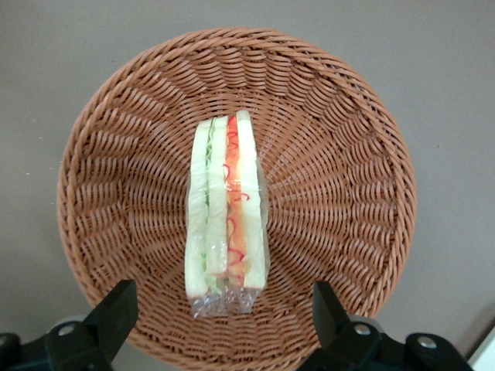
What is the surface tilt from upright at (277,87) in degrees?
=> 28
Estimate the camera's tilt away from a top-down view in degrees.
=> 8
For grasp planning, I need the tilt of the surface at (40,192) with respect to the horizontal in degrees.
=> 0
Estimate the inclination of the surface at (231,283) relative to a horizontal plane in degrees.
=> 14
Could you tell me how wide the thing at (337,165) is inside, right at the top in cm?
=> 27.1
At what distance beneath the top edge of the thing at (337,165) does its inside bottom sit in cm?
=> 4.8
